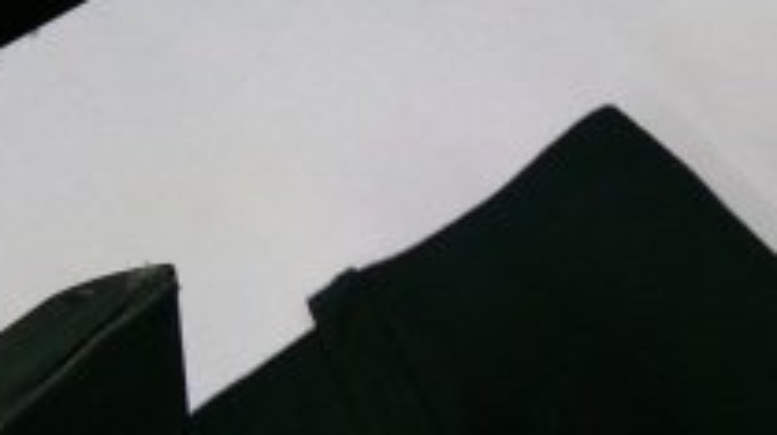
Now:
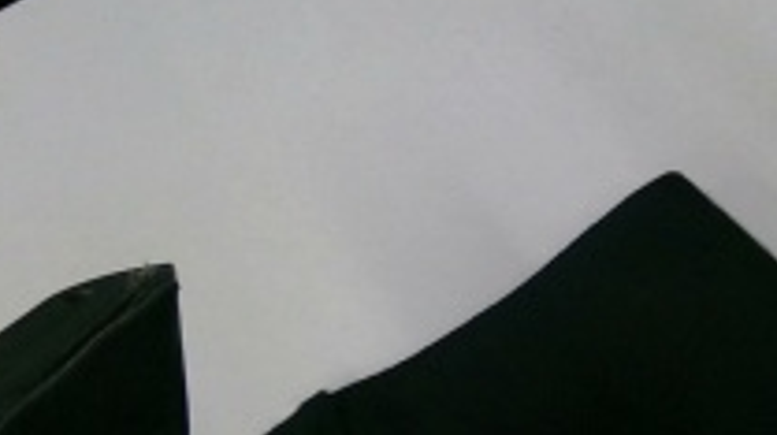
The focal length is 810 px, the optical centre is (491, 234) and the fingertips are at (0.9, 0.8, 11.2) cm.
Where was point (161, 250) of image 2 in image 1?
[214, 184]
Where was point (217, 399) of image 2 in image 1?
[264, 280]
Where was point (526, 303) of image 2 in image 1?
[505, 202]
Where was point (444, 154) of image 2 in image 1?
[434, 104]
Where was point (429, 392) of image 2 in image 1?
[434, 274]
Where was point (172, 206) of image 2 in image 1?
[222, 152]
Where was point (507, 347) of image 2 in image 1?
[489, 235]
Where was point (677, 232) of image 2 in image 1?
[616, 149]
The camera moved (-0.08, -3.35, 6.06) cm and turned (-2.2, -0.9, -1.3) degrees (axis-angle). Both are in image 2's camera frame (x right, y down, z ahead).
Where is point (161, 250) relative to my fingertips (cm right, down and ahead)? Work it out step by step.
In image 1: (214, 184)
Lens distortion: small
Corrected for the turn = (214, 184) rotated by (2.2, 0.9, 1.3) degrees = (229, 147)
Disparity in y = 147 − 250 = -103 px
Pixels from centre = 147 − 234 = -87 px
Depth = (focal length × move down − pixels from centre × move ahead) ÷ disparity = (810 × (-3.35) − (-87) × 6.06) ÷ (-103) = (-2713.5 − (-527.22)) ÷ (-103) = -2186.28 ÷ (-103) = 21.2 cm
Right of the camera = (x − centre x) × depth ÷ focal length = (161 − 491) × 21.2 ÷ 810 = -8.6 cm
Down from the camera = (y − centre y) × depth ÷ focal length = (250 − 234) × 21.2 ÷ 810 = 0.4 cm
From the fingertips = (right, down, depth) − fingertips = (-8.6, 0.4, 21.2) − (0.9, 0.8, 11.2) = (-9.5, -0.4, 10.0) cm
Between the fingers? no
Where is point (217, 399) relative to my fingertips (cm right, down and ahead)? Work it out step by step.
In image 1: (264, 280)
Lens distortion: small
Corrected for the turn = (264, 280) rotated by (2.2, 0.9, 1.3) degrees = (277, 244)
Disparity in y = 244 − 399 = -155 px
Pixels from centre = 244 − 234 = 10 px
Depth = (focal length × move down − pixels from centre × move ahead) ÷ disparity = (810 × (-3.35) − 10 × 6.06) ÷ (-155) = (-2713.5 − 60.6) ÷ (-155) = -2774.1 ÷ (-155) = 17.9 cm
Right of the camera = (x − centre x) × depth ÷ focal length = (217 − 491) × 17.9 ÷ 810 = -6.1 cm
Down from the camera = (y − centre y) × depth ÷ focal length = (399 − 234) × 17.9 ÷ 810 = 3.6 cm
From the fingertips = (right, down, depth) − fingertips = (-6.1, 3.6, 17.9) − (0.9, 0.8, 11.2) = (-7.0, 2.8, 6.7) cm
Between the fingers? no
